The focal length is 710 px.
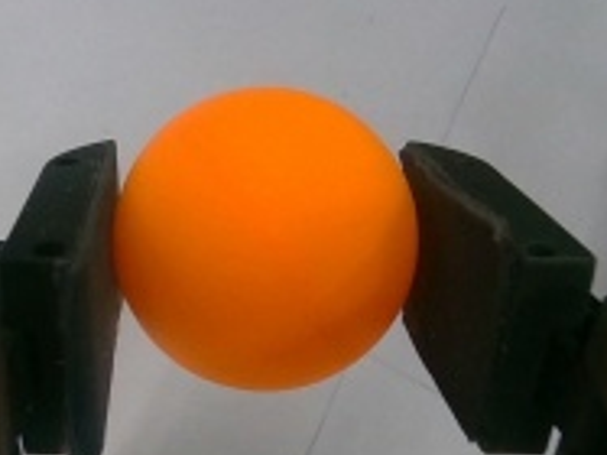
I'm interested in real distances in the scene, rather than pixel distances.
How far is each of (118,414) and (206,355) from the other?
0.078 metres

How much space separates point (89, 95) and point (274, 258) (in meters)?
0.150

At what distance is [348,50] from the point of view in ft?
0.875

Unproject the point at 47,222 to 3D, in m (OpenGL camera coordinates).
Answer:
(-0.031, 0.001, -0.083)

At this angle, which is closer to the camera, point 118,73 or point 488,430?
point 488,430

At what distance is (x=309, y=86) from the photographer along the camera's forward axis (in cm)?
24.7

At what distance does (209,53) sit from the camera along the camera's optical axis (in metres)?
0.242

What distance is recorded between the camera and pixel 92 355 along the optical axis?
82 mm

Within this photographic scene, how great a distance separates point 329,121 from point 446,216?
2.0 cm

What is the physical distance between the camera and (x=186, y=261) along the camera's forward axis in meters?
0.086

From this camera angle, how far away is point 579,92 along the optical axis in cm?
29.6

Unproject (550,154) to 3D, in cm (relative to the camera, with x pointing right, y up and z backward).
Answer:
(8.7, 2.6, -26.6)

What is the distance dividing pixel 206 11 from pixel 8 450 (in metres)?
0.218

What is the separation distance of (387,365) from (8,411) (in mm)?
134

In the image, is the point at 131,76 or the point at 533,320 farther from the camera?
the point at 131,76

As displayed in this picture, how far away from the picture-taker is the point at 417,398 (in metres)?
0.186

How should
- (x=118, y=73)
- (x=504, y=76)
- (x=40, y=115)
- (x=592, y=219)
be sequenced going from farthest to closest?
(x=504, y=76) > (x=592, y=219) > (x=118, y=73) > (x=40, y=115)

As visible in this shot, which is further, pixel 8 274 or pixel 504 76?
pixel 504 76

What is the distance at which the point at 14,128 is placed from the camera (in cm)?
19.5

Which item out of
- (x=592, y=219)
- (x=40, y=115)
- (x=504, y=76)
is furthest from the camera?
(x=504, y=76)

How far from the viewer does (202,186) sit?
0.282 ft

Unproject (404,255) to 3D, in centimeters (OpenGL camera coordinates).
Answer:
(1.3, -0.4, -9.2)

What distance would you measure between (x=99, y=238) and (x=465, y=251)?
0.152 feet
